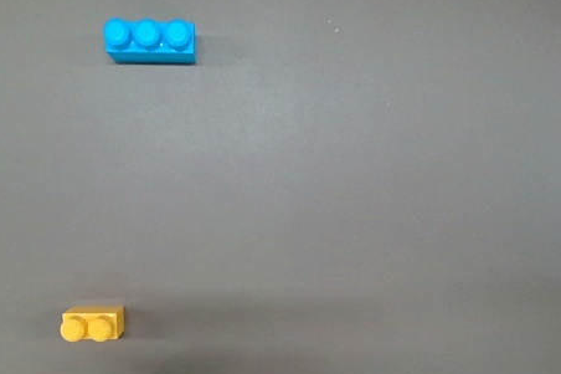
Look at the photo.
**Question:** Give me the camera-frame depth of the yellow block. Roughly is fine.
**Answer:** Close to 21 inches.

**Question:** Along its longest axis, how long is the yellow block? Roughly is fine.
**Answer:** Estimated 3 inches.

